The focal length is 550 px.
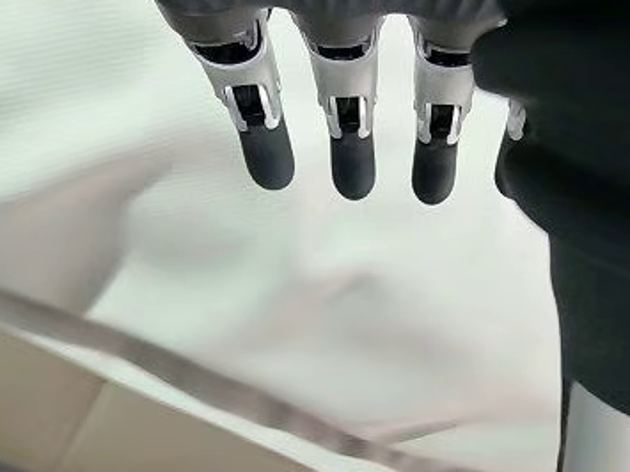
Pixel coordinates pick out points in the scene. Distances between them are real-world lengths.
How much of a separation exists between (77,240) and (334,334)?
0.495 feet

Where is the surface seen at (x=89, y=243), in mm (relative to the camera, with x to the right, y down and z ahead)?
(-120, 6, 321)

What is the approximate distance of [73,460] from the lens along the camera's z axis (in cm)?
38.8

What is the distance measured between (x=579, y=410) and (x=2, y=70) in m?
0.288

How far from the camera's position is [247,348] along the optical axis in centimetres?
34.5

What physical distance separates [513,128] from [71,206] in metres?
0.229

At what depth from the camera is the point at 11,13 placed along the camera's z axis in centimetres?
27.5

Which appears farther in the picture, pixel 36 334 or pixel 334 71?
pixel 36 334

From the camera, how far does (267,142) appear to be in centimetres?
16.3

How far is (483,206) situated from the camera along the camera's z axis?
13.83 inches

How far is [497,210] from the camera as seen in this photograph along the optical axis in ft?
1.168

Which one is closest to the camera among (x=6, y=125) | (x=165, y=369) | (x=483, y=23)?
(x=483, y=23)

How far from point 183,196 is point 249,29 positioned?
195 mm

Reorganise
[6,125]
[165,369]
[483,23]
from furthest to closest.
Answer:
[165,369]
[6,125]
[483,23]

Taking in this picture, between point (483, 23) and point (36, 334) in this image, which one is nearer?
point (483, 23)

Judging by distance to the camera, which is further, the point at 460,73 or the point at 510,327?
the point at 510,327

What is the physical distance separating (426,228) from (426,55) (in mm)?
208

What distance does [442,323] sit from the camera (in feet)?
1.132

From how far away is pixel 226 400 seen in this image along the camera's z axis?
0.406m

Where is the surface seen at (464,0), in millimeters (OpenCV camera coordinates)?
(21, -33, 81)

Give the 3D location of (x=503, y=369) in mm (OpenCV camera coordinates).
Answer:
(131, 93, 364)

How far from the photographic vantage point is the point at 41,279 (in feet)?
1.119

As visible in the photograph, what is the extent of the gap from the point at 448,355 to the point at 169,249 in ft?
0.607
